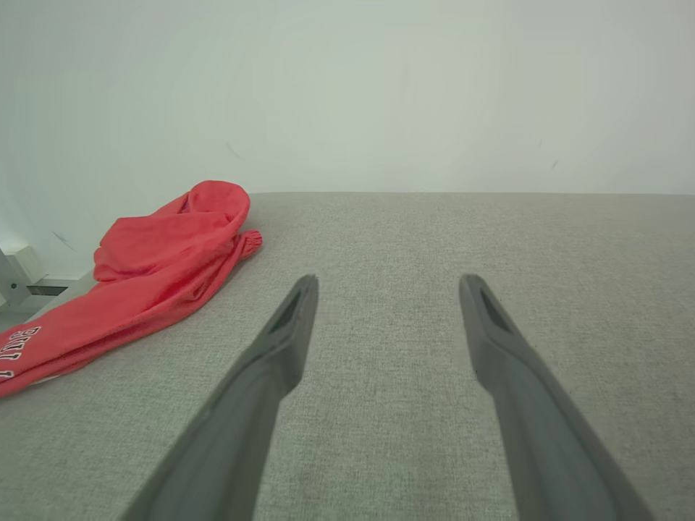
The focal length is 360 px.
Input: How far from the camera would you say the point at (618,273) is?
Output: 27.1 centimeters
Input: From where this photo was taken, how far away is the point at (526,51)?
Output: 52.0 centimeters
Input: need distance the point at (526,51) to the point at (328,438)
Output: 60.8 centimeters
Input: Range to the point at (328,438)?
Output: 19.4 centimeters
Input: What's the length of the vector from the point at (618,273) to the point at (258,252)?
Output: 32.8 centimeters
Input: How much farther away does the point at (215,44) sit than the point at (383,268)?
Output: 28.8 centimeters
